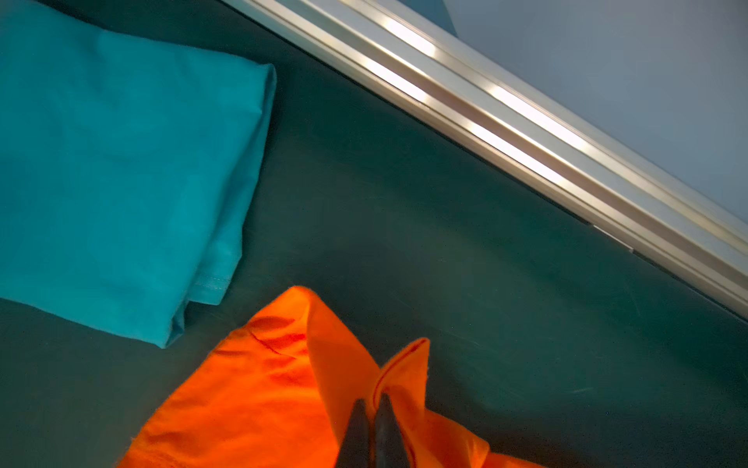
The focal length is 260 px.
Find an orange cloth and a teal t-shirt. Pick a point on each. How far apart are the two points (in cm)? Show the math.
Orange cloth: at (261, 410), depth ≈ 18.0 cm
Teal t-shirt: at (133, 121), depth ≈ 17.7 cm
Difference across the image ≈ 20.4 cm
Depth difference = 18.0 − 17.7 = 0.3 cm
Total distance = √(difference across the image² + depth difference²) = √(20.4² + 0.3²) = 20.4 cm
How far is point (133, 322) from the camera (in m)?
0.16
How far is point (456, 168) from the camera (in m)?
0.24
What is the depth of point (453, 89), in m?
0.19
